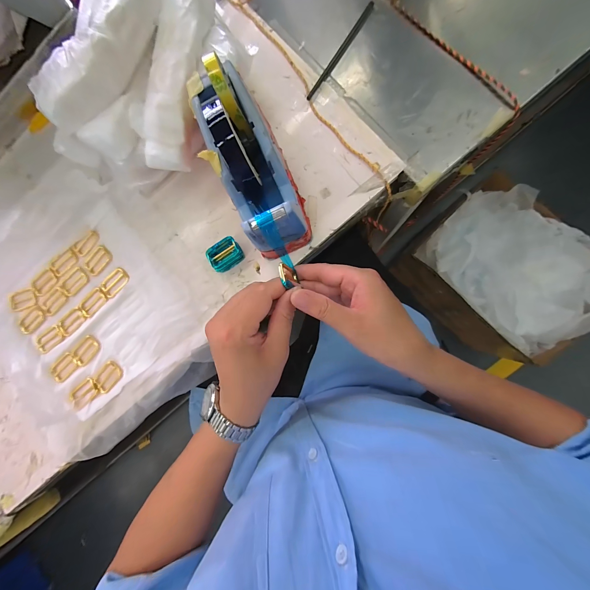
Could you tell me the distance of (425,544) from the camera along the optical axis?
17.6 cm

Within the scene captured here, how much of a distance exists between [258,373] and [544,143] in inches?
68.55

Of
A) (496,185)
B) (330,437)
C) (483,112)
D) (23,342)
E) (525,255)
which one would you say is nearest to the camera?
(330,437)

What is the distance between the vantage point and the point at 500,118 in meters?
0.310

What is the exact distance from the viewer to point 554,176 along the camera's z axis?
124.7 centimetres

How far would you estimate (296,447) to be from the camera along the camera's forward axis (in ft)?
0.942

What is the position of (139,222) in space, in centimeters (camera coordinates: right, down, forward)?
(-22.5, -10.5, 37.8)

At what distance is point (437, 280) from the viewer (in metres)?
0.702

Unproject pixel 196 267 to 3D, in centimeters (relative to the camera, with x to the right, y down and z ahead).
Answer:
(-14.1, -3.9, 37.3)

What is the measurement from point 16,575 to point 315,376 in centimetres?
172.4

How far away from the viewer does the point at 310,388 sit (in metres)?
0.441

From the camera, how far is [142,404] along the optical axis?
0.384 m

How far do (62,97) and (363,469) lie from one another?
1.554ft

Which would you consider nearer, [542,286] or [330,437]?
[330,437]

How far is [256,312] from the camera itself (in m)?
0.242

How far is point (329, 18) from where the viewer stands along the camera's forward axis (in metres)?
0.518

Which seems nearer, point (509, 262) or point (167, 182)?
point (167, 182)

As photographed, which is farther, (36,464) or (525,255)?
(525,255)

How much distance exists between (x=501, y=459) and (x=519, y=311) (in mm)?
582

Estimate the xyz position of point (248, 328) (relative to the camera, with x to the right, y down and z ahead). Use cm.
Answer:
(-4.2, 3.1, 23.7)

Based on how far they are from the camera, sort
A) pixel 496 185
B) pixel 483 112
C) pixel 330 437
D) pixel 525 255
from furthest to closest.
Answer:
pixel 496 185, pixel 525 255, pixel 483 112, pixel 330 437

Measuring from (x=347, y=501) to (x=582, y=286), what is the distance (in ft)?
2.545

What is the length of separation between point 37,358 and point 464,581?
0.560 metres
